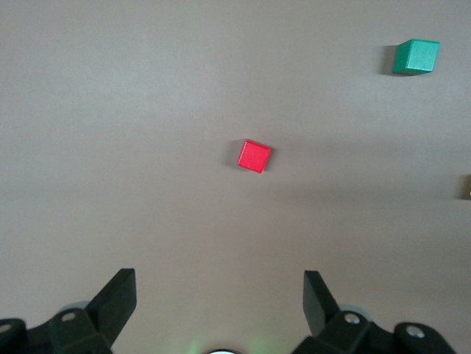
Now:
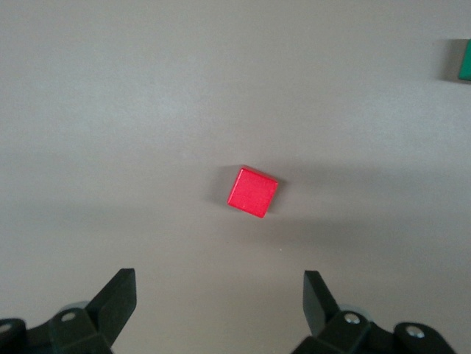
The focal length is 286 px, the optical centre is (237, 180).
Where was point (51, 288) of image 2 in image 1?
[118, 230]
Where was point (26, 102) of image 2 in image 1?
[95, 102]
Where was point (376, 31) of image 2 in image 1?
[334, 41]
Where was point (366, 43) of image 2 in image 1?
[328, 50]
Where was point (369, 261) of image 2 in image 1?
[335, 201]
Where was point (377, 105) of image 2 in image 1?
[337, 93]
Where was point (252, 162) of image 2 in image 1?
[252, 136]
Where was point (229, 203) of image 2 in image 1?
[238, 164]
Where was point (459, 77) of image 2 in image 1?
[392, 72]
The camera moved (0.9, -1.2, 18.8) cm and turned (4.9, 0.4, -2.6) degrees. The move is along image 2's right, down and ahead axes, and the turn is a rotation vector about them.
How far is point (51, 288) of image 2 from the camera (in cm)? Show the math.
Same point in image 1: (118, 230)
Lens distortion: small
Without the rotation = (118, 230) rotated by (-4.9, -0.4, 2.6) degrees = (111, 250)
Disparity in x = 111 - 51 = 60 px
Pixels from centre = 111 - 237 = -126 px
Depth = (focal length * move right - pixels from centre * move ahead) / disparity = (286 * 0.9 - (-126) * 18.8) / 60 = (257.4 - (-2368.8)) / 60 = 2626.2 / 60 = 43.8 cm
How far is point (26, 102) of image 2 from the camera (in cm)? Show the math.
Same point in image 1: (95, 102)
Lens distortion: small
Without the rotation = (95, 102) rotated by (-4.9, -0.4, 2.6) degrees = (98, 121)
Disparity in x = 98 - 26 = 72 px
Pixels from centre = 98 - 237 = -139 px
Depth = (focal length * move right - pixels from centre * move ahead) / disparity = (286 * 0.9 - (-139) * 18.8) / 72 = (257.4 - (-2613.2)) / 72 = 2870.6 / 72 = 39.9 cm
